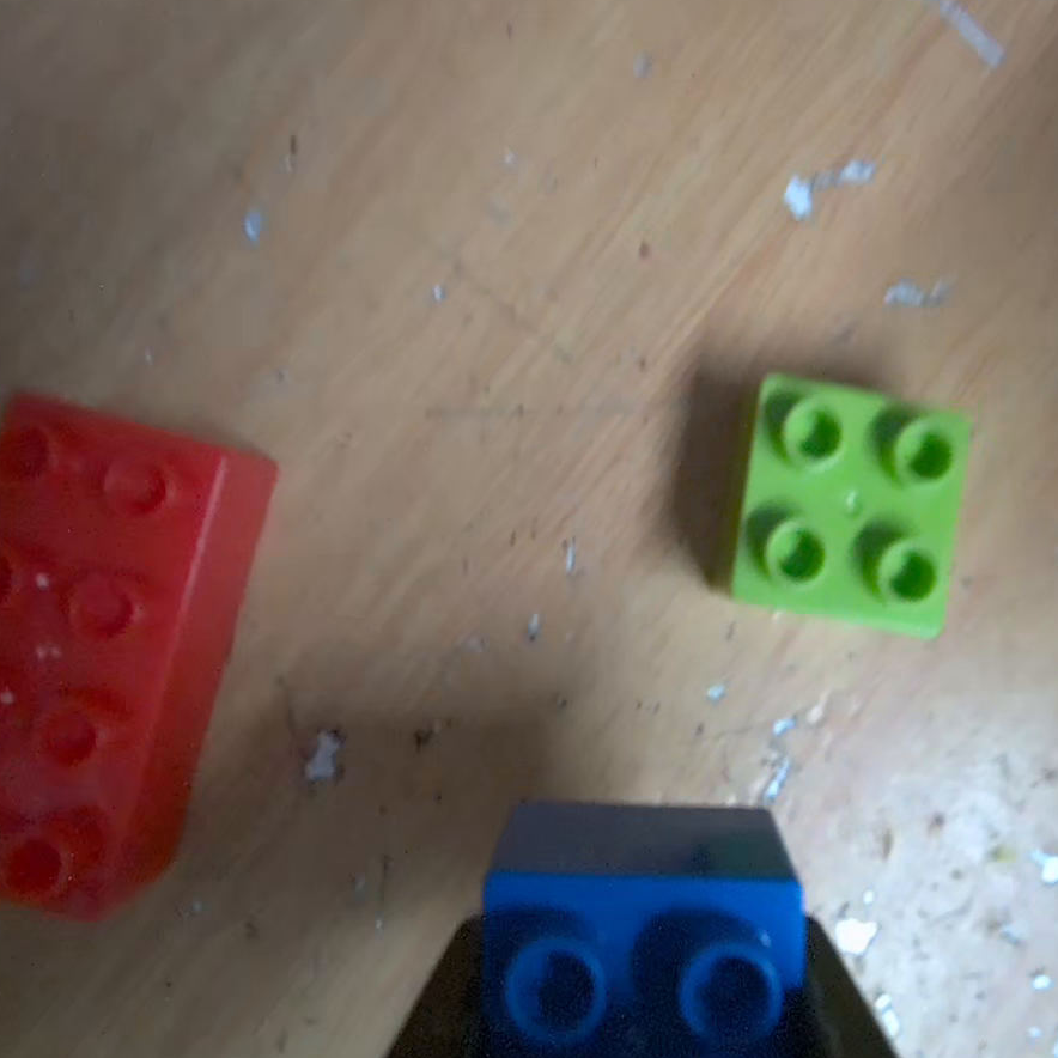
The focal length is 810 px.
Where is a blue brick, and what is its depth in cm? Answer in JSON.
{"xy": [639, 972], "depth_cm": 7.7}
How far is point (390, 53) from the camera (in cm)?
13.3
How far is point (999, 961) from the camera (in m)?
0.133
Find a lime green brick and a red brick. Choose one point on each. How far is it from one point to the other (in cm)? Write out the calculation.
Lime green brick: pixel (844, 505), depth: about 11.6 cm
Red brick: pixel (75, 656), depth: about 10.8 cm
Gap in the image plane: about 10.7 cm
Depth gap = 11.6 - 10.8 = 0.8 cm
Straight-line distance = sqrt(gap in the image plane^2 + depth gap^2) = sqrt(10.7^2 + 0.8^2) = 10.7 cm
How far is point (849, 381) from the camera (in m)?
0.136
